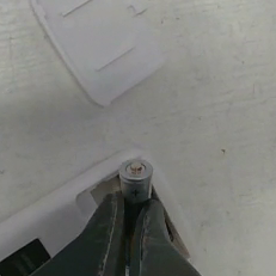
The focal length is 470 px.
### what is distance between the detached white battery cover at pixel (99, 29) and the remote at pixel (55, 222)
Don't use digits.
Seven centimetres.

